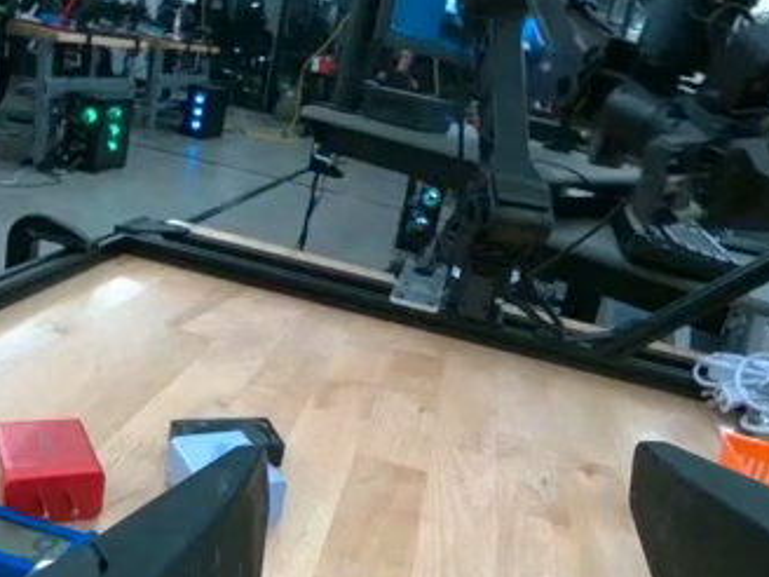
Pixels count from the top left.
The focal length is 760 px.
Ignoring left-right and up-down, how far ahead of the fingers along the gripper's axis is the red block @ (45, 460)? about 230 mm
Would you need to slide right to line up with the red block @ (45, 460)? no
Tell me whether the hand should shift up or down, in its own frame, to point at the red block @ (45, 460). down
